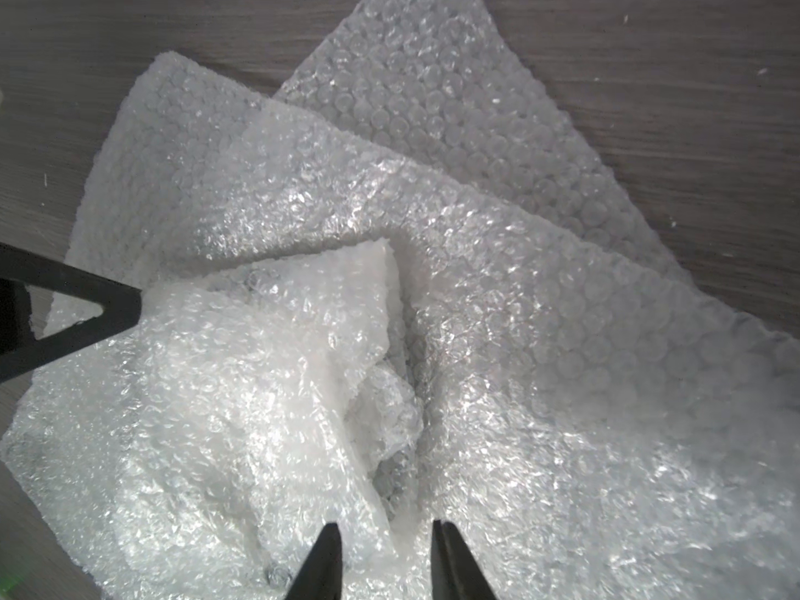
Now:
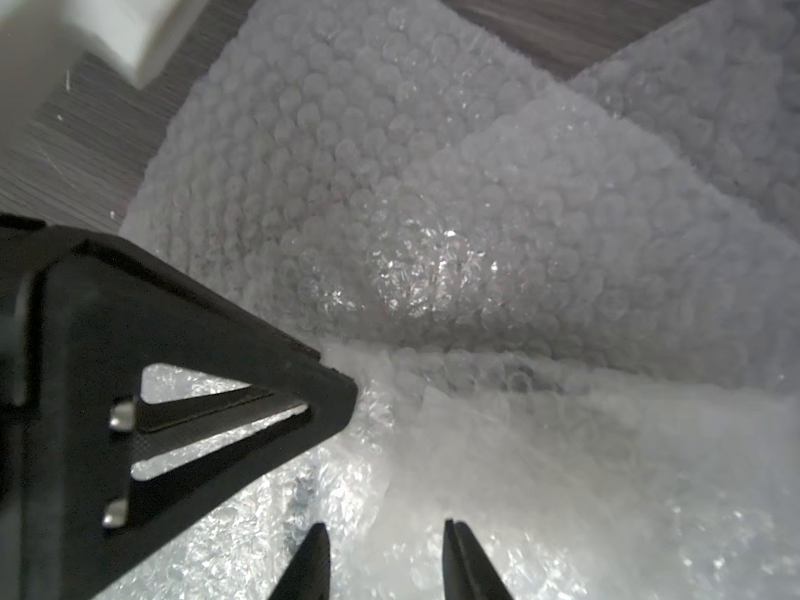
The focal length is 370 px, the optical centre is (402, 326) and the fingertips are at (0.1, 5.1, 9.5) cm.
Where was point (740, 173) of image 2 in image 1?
[373, 118]
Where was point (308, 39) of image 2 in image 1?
[144, 111]
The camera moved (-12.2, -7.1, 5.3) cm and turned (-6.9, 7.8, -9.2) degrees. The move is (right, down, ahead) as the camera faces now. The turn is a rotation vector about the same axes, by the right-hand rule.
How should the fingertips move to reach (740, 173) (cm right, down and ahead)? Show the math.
Same point in image 1: (373, 118)
Lens distortion: small
With the camera's turn undone = (373, 118) rotated by (6.9, -7.8, 9.2) degrees = (358, 45)
Parallax in x = 358 - 740 = -382 px
Pixels from centre = 358 - 402 = -44 px
Depth = (focal length * move right - pixels from centre * move ahead) / parallax = (370 * (-12.2) - (-44) * 5.3) / (-382) = (-4514 - (-233.2)) / (-382) = -4280.8 / (-382) = 11.2 cm
Right of the camera ≈ 10.3 cm
Down from the camera ≈ -4.3 cm
From the fingertips = (right, down, depth) - fingertips = (10.3, -4.3, 11.2) - (0.1, 5.1, 9.5) = (10.2, -9.4, 1.7) cm
Is that point where the fingertips would close? no
